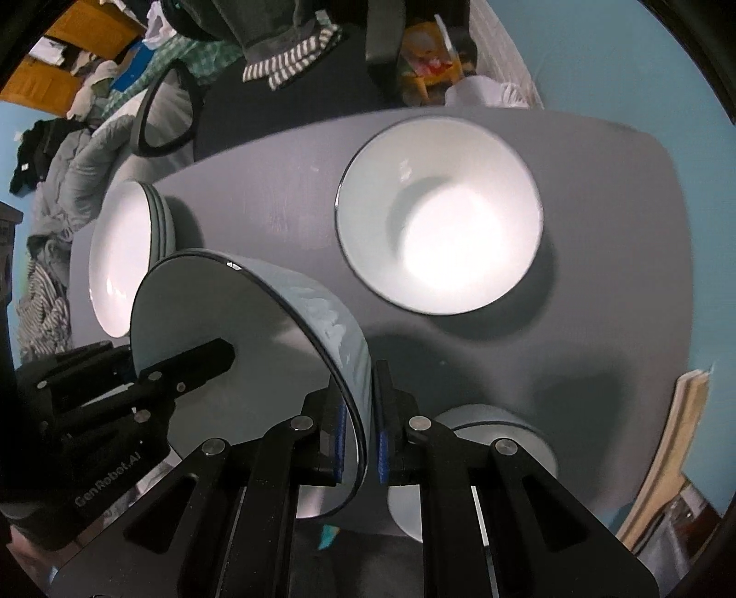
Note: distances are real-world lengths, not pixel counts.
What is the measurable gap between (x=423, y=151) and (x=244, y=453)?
0.547 feet

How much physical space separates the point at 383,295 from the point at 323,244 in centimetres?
8.4

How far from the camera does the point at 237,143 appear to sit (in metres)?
0.470

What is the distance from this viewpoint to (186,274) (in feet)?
0.353

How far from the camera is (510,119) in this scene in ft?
0.524

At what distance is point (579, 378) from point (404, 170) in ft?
0.628

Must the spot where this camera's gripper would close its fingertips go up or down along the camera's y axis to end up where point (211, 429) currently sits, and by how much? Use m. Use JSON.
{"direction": "down", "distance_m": 0.036}

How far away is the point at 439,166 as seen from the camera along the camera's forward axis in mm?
153

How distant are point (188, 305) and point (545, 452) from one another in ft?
0.659

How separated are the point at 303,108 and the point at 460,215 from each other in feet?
1.411

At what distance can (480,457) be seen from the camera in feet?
0.218

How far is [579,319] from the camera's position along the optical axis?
155mm

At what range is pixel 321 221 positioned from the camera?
202 mm

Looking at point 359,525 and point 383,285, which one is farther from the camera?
point 359,525

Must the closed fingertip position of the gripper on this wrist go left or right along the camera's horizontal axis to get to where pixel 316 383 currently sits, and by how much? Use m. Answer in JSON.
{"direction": "left", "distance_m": 0.022}

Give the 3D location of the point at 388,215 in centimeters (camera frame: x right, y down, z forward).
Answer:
(2.0, -5.3, 17.2)

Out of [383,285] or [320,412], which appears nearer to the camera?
[320,412]

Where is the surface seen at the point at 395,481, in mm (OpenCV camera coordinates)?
(10, 49, 65)

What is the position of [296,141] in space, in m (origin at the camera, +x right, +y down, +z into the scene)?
(-0.051, -0.130, 0.206)

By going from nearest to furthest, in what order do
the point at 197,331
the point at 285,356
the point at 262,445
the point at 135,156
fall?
1. the point at 262,445
2. the point at 197,331
3. the point at 285,356
4. the point at 135,156

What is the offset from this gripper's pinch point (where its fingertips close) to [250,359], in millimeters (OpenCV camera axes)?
(-59, -4, 16)

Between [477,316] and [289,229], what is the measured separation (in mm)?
151

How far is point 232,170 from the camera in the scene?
0.223 m

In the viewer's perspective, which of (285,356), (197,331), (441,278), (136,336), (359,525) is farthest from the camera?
(359,525)

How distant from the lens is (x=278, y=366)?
0.480 feet

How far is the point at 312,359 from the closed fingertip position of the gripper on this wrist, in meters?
0.028

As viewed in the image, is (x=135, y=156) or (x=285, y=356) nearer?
(x=285, y=356)
